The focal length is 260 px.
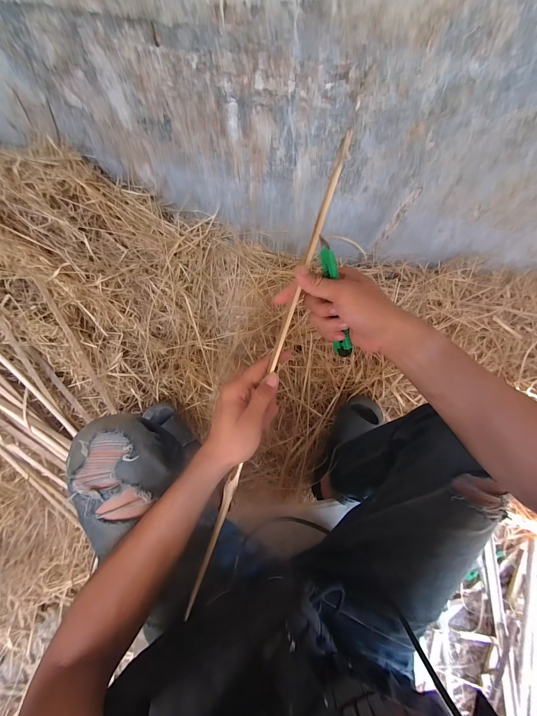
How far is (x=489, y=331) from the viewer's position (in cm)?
76.5

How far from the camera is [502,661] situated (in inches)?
26.42

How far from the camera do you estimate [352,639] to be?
40.0 cm

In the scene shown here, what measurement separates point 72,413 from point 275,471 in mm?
539

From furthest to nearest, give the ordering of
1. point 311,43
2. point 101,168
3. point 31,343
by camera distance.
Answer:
point 101,168 → point 31,343 → point 311,43

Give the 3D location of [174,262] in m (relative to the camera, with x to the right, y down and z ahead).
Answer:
(-0.275, -0.280, 0.771)

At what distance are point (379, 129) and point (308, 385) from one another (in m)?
0.590

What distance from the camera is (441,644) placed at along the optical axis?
2.294 feet

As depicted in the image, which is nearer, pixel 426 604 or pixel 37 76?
pixel 426 604

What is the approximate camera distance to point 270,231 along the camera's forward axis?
0.821 meters

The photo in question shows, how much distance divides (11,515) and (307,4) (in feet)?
3.975

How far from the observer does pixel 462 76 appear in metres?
0.413

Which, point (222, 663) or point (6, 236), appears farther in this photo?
point (6, 236)

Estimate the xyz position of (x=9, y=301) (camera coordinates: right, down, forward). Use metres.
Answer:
(-0.536, -0.117, 0.545)

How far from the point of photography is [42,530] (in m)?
0.681

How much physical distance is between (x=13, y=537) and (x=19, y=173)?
882 millimetres

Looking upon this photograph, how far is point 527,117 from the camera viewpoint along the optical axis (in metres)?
0.445

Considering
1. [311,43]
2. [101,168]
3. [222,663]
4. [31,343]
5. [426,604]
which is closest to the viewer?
[222,663]

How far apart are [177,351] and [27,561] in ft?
2.150

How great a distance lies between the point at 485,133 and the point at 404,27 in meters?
0.230

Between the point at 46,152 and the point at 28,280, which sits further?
the point at 46,152

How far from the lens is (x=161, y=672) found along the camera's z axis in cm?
28.3

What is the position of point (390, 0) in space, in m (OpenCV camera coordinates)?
(0.167, -0.489, 0.360)
